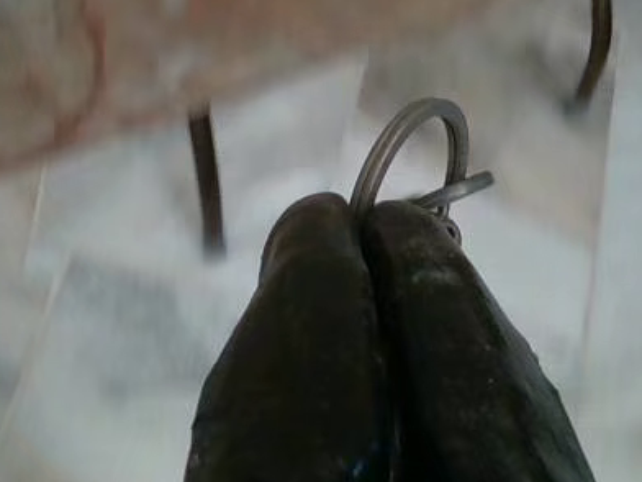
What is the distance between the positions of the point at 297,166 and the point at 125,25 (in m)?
0.372

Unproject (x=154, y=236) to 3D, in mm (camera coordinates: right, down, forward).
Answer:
(-169, -6, 661)

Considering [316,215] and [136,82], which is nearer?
[316,215]

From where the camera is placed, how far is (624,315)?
2.294 ft

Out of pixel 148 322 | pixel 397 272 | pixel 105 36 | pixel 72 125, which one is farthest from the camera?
pixel 148 322

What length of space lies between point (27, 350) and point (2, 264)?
8.7cm

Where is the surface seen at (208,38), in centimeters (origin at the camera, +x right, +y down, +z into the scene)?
(-6.6, -11.9, 37.2)

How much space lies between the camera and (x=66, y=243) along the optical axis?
2.133ft

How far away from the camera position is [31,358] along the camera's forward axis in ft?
2.059

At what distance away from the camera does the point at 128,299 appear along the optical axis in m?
0.647

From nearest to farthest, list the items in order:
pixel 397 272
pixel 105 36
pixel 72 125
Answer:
1. pixel 397 272
2. pixel 105 36
3. pixel 72 125

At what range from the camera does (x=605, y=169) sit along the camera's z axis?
29.01 inches

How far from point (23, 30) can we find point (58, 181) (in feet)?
1.263

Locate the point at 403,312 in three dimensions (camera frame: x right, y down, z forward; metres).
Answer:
(0.008, 0.007, 0.067)

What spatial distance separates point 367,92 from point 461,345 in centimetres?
68.2

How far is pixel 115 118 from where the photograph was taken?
405 millimetres

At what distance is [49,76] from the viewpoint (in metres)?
0.337

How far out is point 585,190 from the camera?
0.727 meters

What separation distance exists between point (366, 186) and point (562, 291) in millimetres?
643

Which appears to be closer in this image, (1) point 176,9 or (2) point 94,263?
(1) point 176,9

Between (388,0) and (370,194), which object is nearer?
(370,194)

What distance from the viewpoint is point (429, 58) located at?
0.740m

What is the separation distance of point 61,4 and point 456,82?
52.7 centimetres
